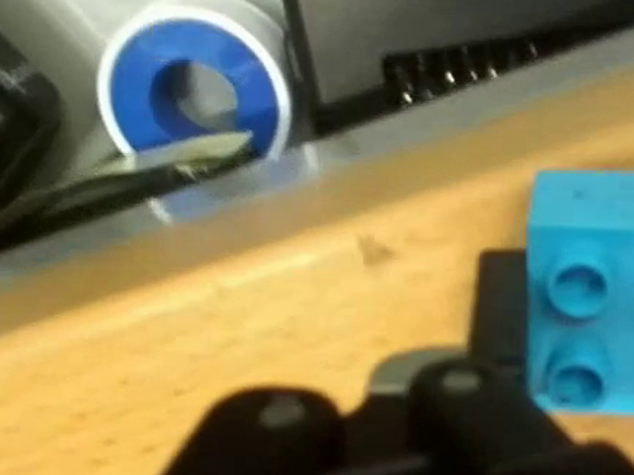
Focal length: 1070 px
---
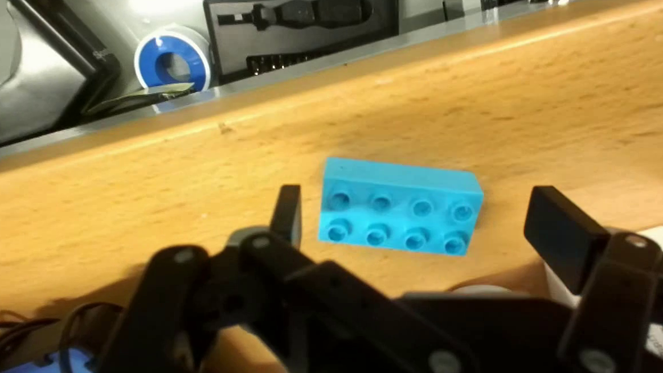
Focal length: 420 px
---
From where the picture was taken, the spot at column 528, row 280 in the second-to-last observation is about 14.9 cm away.
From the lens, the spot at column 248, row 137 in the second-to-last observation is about 30.7 cm away.
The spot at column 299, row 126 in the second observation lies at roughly 17.8 cm from the camera.
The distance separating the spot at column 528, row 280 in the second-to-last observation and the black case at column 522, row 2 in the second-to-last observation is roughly 14.7 cm.
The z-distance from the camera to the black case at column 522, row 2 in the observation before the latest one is 27.7 cm.
